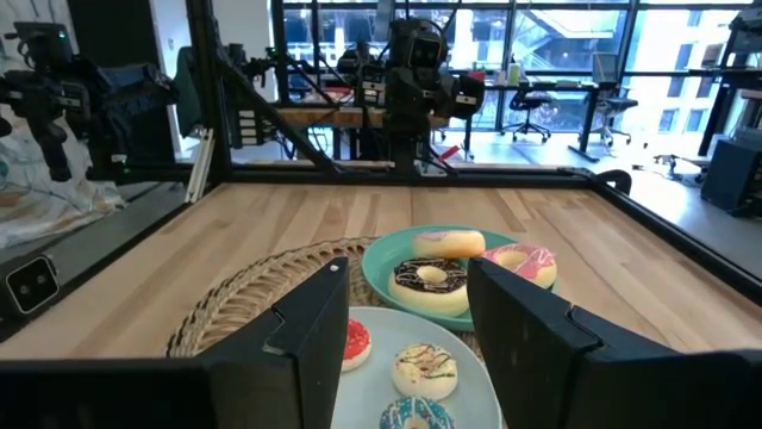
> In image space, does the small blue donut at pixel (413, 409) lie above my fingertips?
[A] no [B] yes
[A]
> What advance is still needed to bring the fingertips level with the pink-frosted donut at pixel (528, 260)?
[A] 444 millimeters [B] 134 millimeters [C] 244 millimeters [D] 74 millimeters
[C]
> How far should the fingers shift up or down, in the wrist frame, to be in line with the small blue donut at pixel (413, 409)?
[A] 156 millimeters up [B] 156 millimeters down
[B]
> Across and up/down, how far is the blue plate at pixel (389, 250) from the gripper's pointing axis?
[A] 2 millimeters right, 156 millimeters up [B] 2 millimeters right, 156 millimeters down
[B]
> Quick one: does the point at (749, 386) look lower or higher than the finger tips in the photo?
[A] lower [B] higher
[A]
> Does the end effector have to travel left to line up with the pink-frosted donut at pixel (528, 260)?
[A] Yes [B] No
[B]
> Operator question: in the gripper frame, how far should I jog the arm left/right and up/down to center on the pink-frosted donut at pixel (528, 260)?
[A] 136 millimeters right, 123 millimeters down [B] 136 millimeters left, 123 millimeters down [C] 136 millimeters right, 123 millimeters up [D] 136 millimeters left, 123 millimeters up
[A]
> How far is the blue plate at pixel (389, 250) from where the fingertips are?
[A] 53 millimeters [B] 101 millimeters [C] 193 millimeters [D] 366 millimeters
[D]
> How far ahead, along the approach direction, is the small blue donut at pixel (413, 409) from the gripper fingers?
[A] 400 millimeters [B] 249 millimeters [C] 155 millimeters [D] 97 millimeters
[D]
